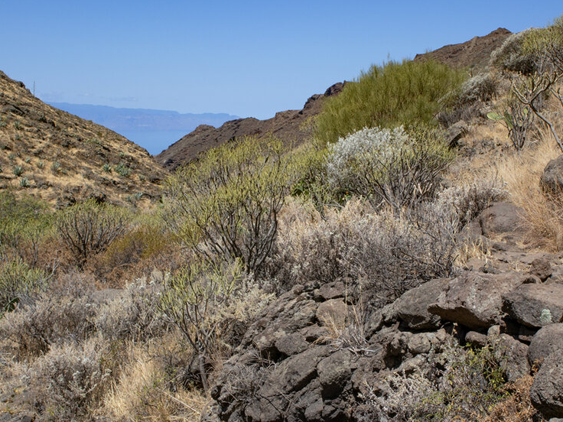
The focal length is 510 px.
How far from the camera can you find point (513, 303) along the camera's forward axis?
3060mm

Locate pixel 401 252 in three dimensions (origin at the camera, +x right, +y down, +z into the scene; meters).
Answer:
(1.06, 0.37, 4.38)

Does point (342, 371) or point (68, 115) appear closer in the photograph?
point (342, 371)

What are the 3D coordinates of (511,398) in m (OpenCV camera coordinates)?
(1.26, 1.02, 2.67)

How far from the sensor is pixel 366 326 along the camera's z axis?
396cm

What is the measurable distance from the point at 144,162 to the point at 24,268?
2588cm

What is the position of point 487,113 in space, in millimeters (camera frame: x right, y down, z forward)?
(4714, -2214, 11397)

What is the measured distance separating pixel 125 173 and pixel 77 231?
19.2 m

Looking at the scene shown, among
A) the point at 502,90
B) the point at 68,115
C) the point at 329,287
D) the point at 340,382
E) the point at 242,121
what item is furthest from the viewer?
the point at 242,121

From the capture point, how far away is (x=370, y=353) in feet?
12.2

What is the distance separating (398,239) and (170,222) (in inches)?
214

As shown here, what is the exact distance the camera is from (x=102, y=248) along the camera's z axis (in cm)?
1058

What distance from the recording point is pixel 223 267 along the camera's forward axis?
6205mm

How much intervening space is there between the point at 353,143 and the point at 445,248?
531 cm

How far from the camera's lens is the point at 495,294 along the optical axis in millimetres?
3246

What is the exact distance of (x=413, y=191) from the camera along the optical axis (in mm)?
7157

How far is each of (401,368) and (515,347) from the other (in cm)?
77

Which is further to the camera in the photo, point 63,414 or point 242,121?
point 242,121

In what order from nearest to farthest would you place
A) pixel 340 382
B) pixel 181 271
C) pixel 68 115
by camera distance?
1. pixel 340 382
2. pixel 181 271
3. pixel 68 115

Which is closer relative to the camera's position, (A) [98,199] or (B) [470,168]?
(B) [470,168]

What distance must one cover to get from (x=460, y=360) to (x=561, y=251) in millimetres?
2395

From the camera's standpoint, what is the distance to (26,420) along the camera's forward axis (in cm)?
517

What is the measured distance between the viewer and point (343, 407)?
3516mm
